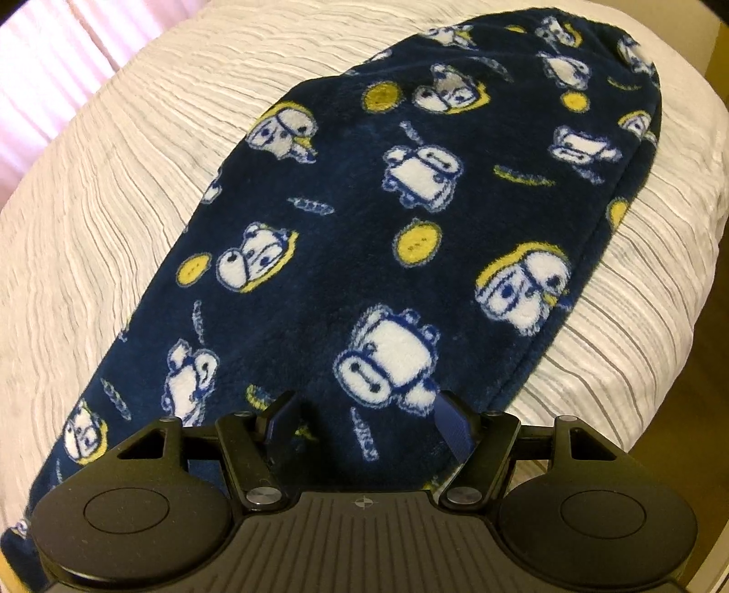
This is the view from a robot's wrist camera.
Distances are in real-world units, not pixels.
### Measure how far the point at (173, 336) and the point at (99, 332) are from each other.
Close to 156 mm.

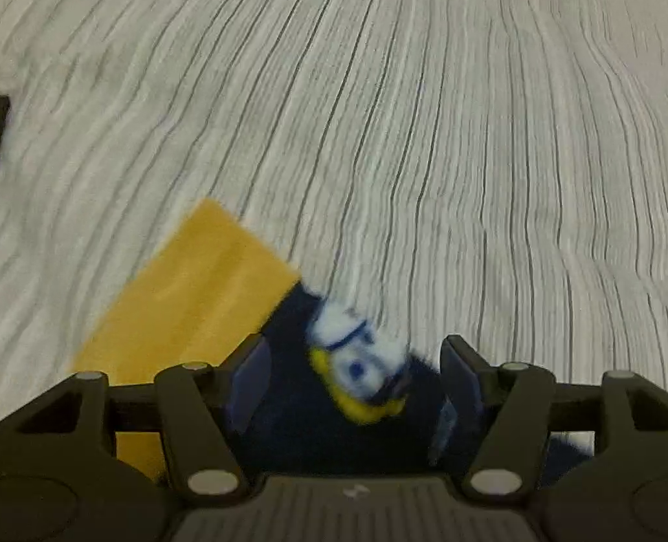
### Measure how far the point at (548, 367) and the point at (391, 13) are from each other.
Close to 225 mm.

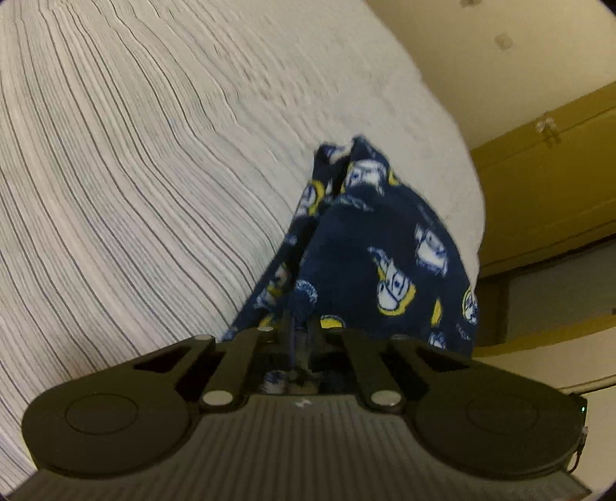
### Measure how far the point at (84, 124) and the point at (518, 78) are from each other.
Close to 1869 mm.

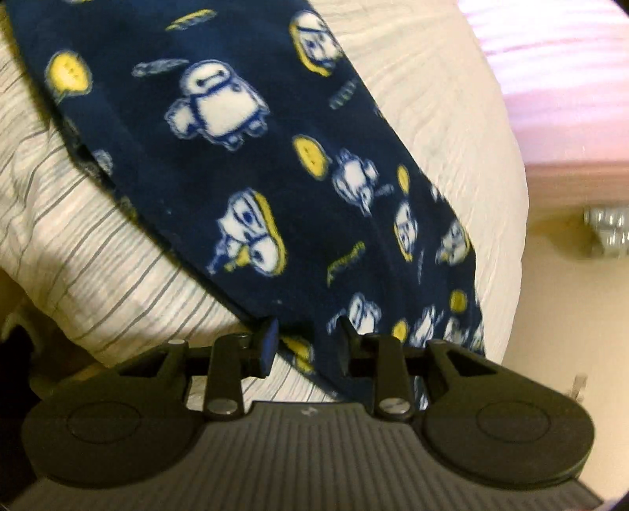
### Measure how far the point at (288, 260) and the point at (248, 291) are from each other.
Close to 33 mm.

